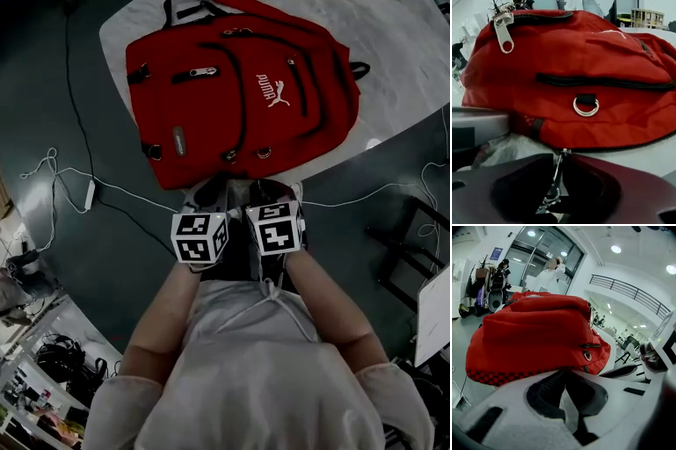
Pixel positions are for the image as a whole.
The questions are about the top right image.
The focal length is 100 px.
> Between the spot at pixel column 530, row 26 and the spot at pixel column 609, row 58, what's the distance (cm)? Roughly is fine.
9cm
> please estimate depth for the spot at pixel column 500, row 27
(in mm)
65mm
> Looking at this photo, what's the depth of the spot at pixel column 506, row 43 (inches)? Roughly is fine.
3in
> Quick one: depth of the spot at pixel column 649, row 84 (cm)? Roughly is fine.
11cm
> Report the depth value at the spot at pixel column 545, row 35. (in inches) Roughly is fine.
3in
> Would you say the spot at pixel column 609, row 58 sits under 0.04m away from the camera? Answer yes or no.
no
